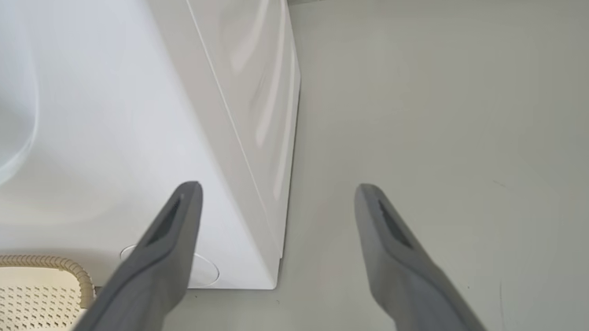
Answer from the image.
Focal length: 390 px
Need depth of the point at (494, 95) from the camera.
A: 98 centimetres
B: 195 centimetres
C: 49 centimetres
C
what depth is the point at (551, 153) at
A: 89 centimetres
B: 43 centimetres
B
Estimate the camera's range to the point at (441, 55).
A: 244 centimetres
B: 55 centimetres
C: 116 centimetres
B
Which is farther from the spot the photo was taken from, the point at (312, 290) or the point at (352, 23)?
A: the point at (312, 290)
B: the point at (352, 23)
B
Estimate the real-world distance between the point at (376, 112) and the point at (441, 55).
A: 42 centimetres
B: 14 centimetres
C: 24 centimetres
B
